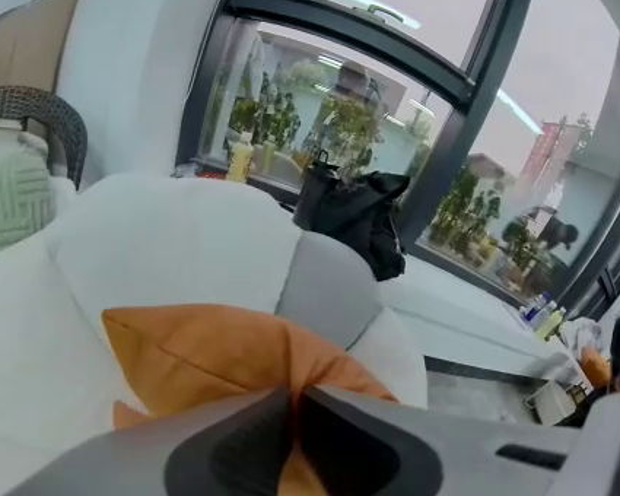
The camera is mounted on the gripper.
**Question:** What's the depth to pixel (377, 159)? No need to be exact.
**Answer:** 87 cm

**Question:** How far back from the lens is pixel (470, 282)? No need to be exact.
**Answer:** 102 cm

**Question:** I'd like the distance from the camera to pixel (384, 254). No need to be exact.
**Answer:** 53 cm

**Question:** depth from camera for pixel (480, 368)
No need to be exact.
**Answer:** 94 cm

